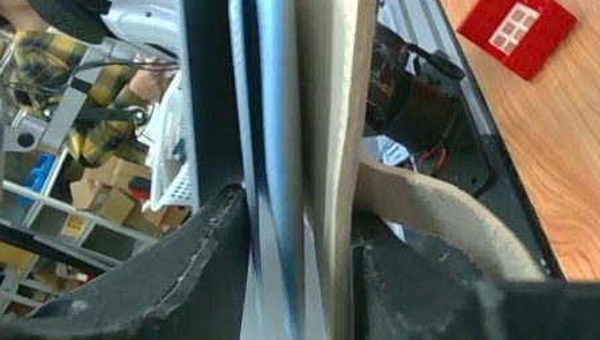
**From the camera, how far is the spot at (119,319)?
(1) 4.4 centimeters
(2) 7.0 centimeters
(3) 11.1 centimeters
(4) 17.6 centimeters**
2

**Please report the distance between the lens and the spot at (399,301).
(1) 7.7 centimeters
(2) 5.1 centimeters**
1

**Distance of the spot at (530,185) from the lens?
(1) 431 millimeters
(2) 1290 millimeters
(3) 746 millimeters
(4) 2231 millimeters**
1

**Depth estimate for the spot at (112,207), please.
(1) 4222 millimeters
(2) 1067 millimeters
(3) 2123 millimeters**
1

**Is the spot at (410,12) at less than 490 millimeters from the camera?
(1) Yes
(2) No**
2

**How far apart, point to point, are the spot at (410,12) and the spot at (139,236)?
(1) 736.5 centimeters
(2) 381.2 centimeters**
2

